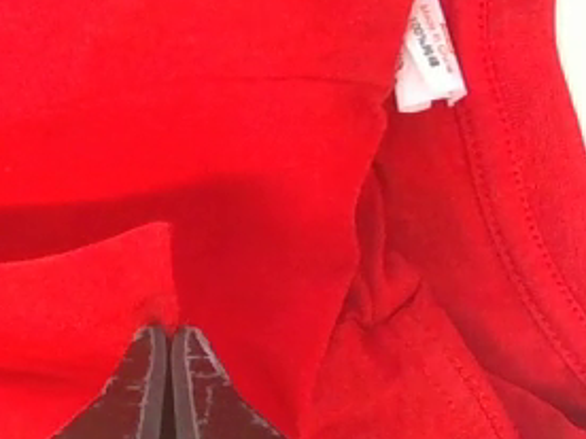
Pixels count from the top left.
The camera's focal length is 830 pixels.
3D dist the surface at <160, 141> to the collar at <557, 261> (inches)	3.8
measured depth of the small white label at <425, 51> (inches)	7.1
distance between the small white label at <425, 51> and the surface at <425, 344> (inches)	2.6
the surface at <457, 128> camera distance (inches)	7.6
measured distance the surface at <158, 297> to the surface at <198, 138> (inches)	2.2
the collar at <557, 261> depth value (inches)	7.8
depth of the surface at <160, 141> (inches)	8.1
